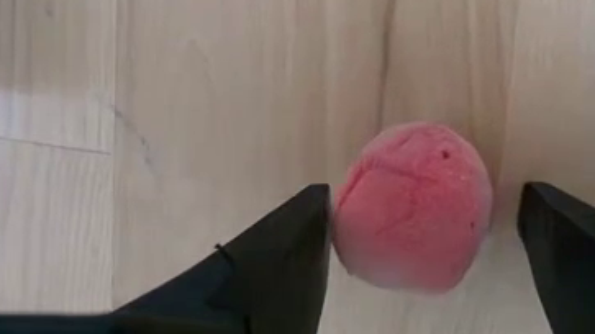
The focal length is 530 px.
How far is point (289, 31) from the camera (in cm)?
11.6
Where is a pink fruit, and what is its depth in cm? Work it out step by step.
Pixel: (413, 207)
Edge pixels: (375, 286), (453, 129)
Apparent span = √((453 - 375)² + (286 - 129)²) = 175 px
Real span ≈ 3.3 cm
Depth = focal length · real span / apparent span = 530 · 3.3 / 175 = 10.0 cm
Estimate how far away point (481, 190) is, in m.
0.10
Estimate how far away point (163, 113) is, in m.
0.12
